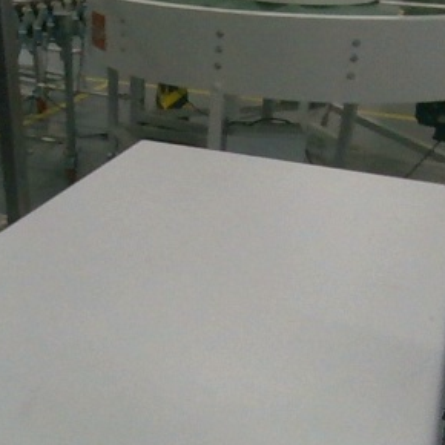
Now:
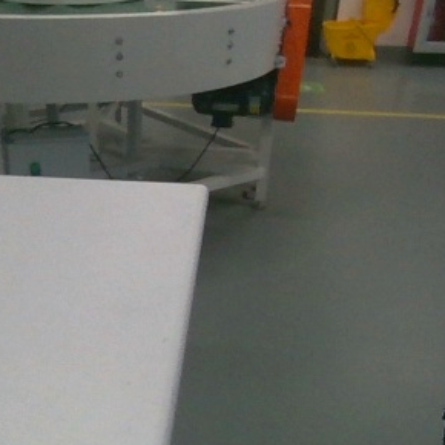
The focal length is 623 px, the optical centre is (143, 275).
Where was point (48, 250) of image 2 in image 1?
[306, 227]
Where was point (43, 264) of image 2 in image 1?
[303, 238]
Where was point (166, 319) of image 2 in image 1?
[430, 303]
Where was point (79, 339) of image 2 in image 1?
[345, 307]
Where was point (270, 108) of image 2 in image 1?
out of view
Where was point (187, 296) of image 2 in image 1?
out of view
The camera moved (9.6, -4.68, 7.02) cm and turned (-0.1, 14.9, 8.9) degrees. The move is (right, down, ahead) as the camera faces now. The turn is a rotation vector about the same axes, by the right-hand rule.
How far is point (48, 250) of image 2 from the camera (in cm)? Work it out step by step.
In image 1: (306, 227)
Lens distortion: small
With the camera's turn undone = (306, 227) rotated by (0.1, -14.9, -8.9) degrees = (132, 216)
Parallax in x = 132 - 48 = 84 px
Pixels from centre = 132 - 143 = -11 px
Depth = (focal length × move right - pixels from centre × move ahead) / parallax = (623 × 9.6 - (-11) × 7.02) / 84 = (5980.8 - (-77.22)) / 84 = 6058.02 / 84 = 72.1 cm
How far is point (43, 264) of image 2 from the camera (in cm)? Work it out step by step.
In image 1: (303, 238)
Lens distortion: small
With the camera's turn undone = (303, 238) rotated by (0.1, -14.9, -8.9) degrees = (131, 227)
Parallax in x = 131 - 43 = 88 px
Pixels from centre = 131 - 143 = -12 px
Depth = (focal length × move right - pixels from centre × move ahead) / parallax = (623 × 9.6 - (-12) × 7.02) / 88 = (5980.8 - (-84.24)) / 88 = 6065.04 / 88 = 68.9 cm
